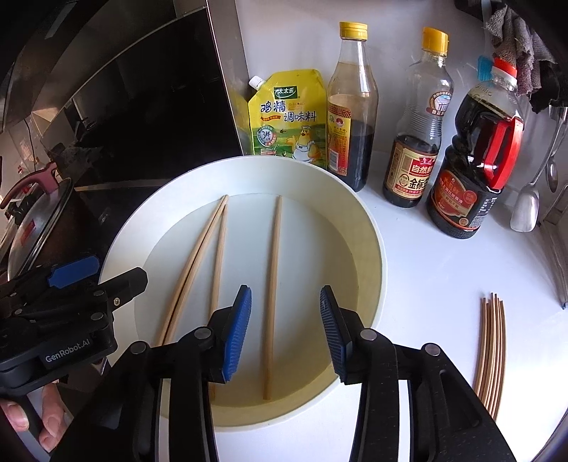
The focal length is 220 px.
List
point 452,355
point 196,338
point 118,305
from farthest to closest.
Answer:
point 452,355
point 118,305
point 196,338

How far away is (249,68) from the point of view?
262 mm

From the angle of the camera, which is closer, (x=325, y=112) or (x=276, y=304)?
(x=276, y=304)

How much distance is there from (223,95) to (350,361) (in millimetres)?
311

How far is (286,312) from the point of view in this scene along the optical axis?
20.1 centimetres

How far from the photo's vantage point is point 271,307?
203mm

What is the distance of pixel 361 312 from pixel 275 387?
0.099 metres

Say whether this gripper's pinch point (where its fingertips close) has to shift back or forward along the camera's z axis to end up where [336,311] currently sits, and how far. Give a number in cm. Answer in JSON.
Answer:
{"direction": "back", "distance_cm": 3.6}

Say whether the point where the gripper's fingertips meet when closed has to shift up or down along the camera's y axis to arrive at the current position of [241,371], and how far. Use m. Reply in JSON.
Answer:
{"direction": "down", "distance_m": 0.079}

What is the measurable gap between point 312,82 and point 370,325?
1.057 ft

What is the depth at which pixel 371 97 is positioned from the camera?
0.663 feet

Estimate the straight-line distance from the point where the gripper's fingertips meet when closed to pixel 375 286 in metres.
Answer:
0.075

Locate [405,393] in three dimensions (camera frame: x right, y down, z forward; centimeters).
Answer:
(11.9, 15.0, 15.4)

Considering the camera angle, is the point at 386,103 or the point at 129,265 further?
the point at 386,103

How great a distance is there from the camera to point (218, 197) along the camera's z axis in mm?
301

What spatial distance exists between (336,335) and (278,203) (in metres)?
0.219

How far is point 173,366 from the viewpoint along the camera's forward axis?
64 millimetres

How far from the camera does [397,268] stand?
0.240m

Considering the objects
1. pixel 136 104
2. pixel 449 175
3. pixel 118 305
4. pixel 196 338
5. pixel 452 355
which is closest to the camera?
pixel 196 338

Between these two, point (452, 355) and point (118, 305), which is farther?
point (452, 355)

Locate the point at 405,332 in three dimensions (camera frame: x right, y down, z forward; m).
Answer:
(0.128, 0.096, 0.194)

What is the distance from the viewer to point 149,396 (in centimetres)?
4.9

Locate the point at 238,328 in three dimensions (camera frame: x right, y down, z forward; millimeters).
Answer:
(-21, 37, 88)

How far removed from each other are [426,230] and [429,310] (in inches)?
4.81

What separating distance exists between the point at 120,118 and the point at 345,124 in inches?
15.75

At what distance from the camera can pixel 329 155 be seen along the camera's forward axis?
0.945ft

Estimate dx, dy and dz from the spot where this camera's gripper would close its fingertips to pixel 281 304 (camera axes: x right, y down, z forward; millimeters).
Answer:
(-5, 24, 77)
